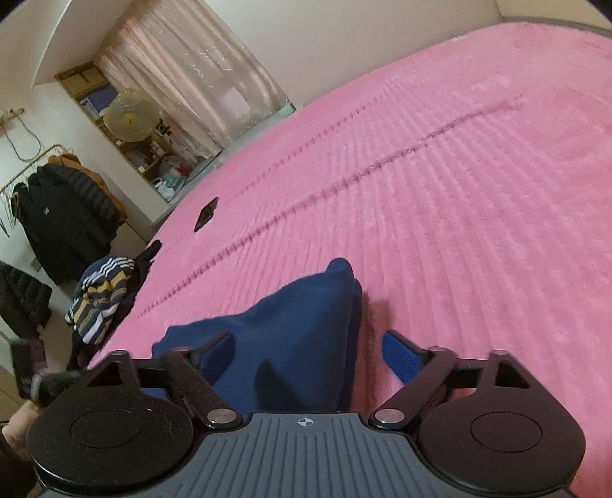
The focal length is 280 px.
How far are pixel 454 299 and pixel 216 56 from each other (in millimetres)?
2623

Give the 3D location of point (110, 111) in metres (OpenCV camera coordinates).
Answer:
(-1.585, -1.241, 1.645)

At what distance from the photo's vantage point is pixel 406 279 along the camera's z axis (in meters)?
0.236

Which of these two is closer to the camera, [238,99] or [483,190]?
[483,190]

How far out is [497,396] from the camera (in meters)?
0.058

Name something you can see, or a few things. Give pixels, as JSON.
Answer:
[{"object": "peaked navy wedge", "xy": [290, 337]}]

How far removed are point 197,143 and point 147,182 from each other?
0.605m

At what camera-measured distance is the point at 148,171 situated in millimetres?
2303

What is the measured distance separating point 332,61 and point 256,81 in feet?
3.763

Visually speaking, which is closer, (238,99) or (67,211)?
(67,211)

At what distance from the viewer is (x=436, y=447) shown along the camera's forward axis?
46 mm

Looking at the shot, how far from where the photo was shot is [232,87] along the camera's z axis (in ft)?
6.868

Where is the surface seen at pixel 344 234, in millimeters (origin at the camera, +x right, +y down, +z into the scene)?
(42, -38, 333)

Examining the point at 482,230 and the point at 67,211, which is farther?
the point at 67,211

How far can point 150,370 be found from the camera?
78 millimetres

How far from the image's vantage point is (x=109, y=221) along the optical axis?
1.307 metres

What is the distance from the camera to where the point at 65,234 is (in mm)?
1148

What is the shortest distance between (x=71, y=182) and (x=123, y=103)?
3.188ft
